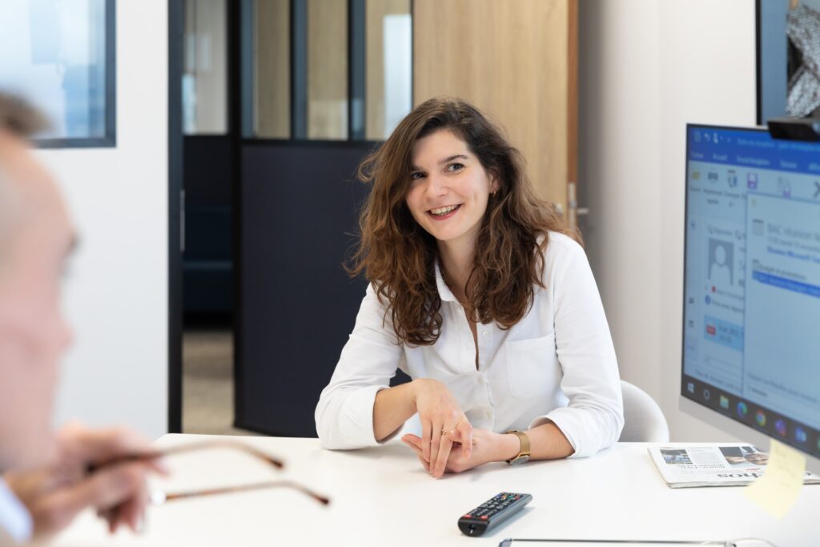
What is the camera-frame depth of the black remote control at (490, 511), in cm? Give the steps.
Opposite edges: (462, 533), (527, 493)
Physical size parallel to the image plane ≈ 10.9 cm
Apparent size = √((527 - 462)² + (533 - 493)²) = 76 px
Focal length ≈ 1010 px
Depth = focal length · physical size / apparent size = 1010 · 10.9 / 76 = 144.9 cm
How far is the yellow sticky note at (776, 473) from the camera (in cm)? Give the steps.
Opposite edges: (795, 449), (764, 511)
Physical size parallel to the image plane ≈ 8.8 cm
Apparent size = √((795 - 764)² + (511 - 449)²) = 69 px
Depth = focal length · physical size / apparent size = 1010 · 8.8 / 69 = 128.8 cm
